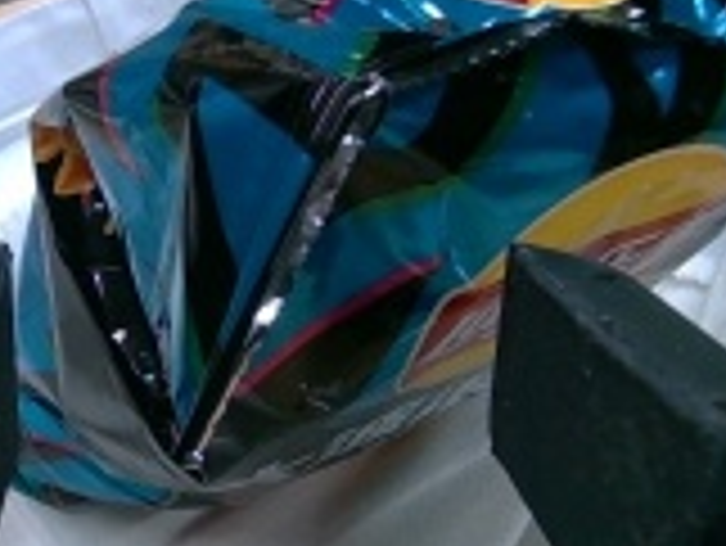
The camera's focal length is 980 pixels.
the spot at (615,448) distance to camera: 8.7 cm.
farther-by the spot at (665,119) vs the spot at (516,390): 3.9 cm.
the spot at (430,142)/the spot at (629,494) farther from lens: The spot at (430,142).
measured depth of the spot at (155,196): 12.8 cm.
the spot at (606,87) range from camera: 13.5 cm.
the spot at (629,494) to the spot at (606,87) straight line: 6.6 cm.
